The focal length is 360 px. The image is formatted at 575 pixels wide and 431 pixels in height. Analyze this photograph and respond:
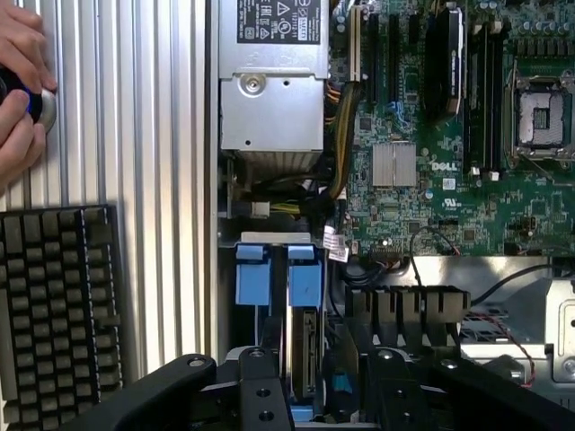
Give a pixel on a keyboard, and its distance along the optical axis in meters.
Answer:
(54, 305), 0.351 meters

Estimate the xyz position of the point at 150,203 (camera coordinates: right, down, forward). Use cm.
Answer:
(-15.0, -1.8, 38.8)

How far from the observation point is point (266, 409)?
79mm

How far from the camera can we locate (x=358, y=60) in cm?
34.9

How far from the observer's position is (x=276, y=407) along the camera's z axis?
7.9cm

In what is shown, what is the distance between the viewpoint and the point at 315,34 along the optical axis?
213mm

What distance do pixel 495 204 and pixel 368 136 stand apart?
151 mm

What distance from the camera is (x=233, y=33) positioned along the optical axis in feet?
0.697

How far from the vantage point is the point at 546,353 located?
0.291 metres

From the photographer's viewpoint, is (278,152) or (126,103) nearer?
(278,152)

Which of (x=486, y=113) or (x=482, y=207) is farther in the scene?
(x=482, y=207)

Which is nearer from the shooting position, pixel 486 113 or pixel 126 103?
pixel 486 113

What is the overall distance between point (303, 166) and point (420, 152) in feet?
0.497

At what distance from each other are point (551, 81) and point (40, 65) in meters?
0.522

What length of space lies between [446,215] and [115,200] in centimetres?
35.5

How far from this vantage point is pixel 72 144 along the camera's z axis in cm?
38.3

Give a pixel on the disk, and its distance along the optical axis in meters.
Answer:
(305, 346), 0.235 meters

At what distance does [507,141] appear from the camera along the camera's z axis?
1.196 feet

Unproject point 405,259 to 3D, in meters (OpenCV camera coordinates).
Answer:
(0.128, 0.043, 0.379)
